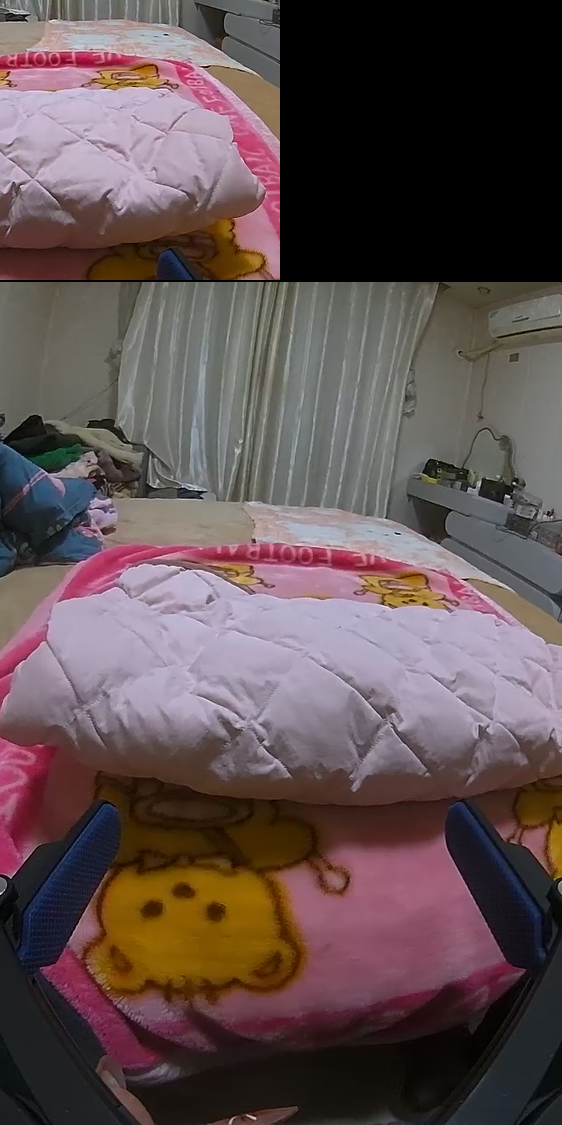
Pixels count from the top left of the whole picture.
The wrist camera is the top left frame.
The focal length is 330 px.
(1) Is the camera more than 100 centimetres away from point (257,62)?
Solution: yes
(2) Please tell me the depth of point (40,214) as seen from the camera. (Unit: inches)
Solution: 10.2 inches
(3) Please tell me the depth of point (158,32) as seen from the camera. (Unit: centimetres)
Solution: 165.4 centimetres
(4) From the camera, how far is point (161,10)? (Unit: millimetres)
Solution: 2992 millimetres
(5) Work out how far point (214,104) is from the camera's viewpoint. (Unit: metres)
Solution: 0.731 metres
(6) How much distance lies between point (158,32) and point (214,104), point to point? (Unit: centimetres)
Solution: 104.0 centimetres
